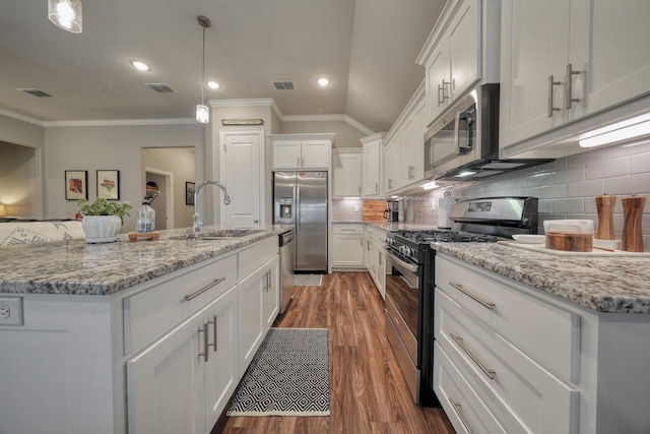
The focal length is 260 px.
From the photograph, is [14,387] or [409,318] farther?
[409,318]

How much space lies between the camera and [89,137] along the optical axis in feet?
16.9

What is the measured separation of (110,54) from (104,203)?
299cm

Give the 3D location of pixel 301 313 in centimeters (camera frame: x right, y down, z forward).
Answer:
(-24, 98, 263)

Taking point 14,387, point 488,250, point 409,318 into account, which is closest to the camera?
point 14,387

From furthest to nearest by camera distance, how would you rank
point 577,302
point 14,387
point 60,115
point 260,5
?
point 60,115
point 260,5
point 14,387
point 577,302

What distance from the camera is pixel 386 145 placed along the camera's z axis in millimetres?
3971

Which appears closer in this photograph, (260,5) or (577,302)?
(577,302)

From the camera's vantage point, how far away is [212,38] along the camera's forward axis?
282 centimetres

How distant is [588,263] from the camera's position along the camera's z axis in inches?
30.6

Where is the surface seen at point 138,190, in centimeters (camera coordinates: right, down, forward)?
(-370, -52, 513)

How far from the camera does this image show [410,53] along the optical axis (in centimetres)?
257

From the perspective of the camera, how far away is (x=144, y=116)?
4.93m

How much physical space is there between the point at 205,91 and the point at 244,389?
13.3 feet

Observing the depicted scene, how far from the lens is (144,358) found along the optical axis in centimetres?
68

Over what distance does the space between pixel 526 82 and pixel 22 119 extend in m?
7.66

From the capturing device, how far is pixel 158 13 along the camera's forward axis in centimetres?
246

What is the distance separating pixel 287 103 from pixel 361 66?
1590 millimetres

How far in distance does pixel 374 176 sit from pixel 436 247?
10.2ft

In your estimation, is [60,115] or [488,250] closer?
[488,250]

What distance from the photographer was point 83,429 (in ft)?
2.02

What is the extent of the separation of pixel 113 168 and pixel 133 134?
2.56ft

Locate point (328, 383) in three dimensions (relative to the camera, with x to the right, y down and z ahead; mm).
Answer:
(21, 1006, 1561)
